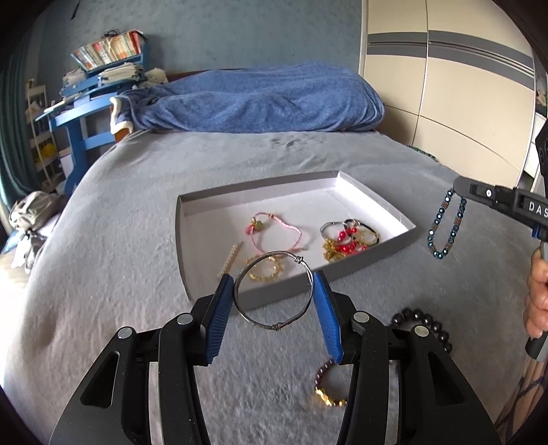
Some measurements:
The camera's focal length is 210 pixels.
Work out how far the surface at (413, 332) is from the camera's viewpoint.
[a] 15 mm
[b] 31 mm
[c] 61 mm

c

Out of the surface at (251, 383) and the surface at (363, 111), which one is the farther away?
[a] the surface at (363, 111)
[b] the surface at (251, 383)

a

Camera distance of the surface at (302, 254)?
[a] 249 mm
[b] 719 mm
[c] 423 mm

a

